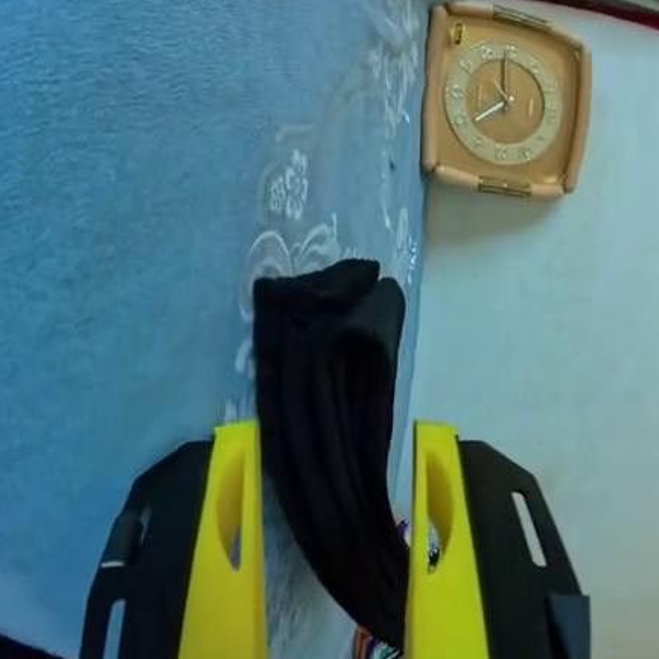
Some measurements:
The depth of the spot at pixel (469, 104) is 86.6 cm.
Relative to the camera, the spot at pixel (37, 521) sits at a depth of 10.1 cm.
distance from the spot at pixel (95, 408) to the spot at pixel (469, 104) is roughly 98.0 cm
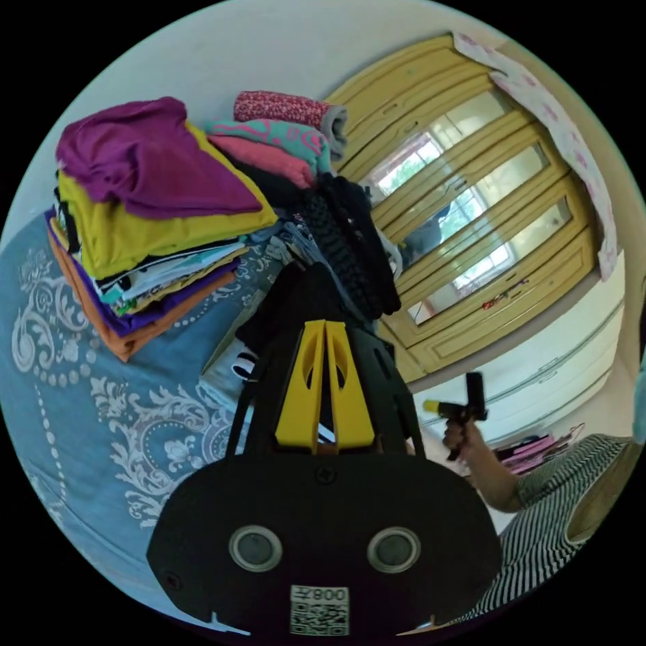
The depth of the spot at pixel (450, 194) is 133.3 cm.
Relative to the camera, the spot at pixel (191, 428) sits at a depth of 42.7 cm.
distance from the spot at pixel (461, 193) to the spot at pixel (244, 199) is roughly 192.5 cm
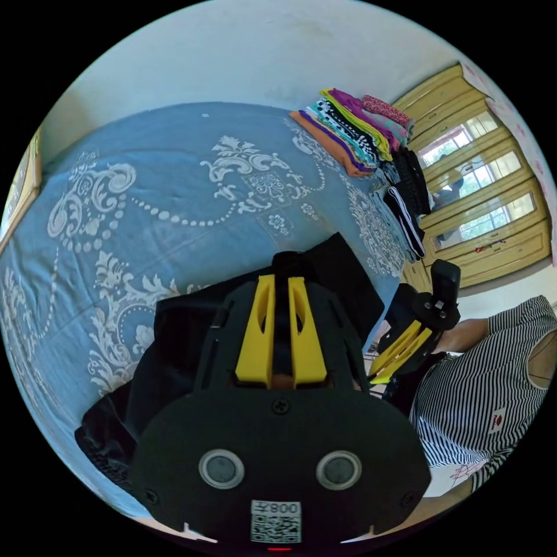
The depth of the spot at pixel (221, 142) is 34.4 cm.
Relative to the camera, the spot at pixel (191, 355) sits at a depth of 21.1 cm.
distance from the spot at pixel (402, 240) to the spot at pixel (173, 348) is roughly 97.0 cm
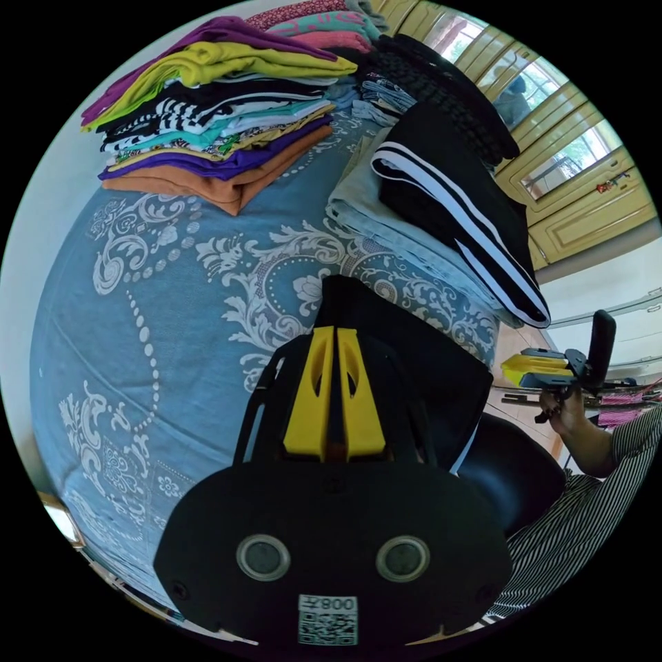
The depth of the spot at pixel (447, 239) is 22.0 cm.
Relative to the camera, the spot at pixel (204, 376) sits at a depth of 21.3 cm.
distance from the spot at pixel (167, 423) to the spot at pixel (500, 307) is roughly 57.6 cm
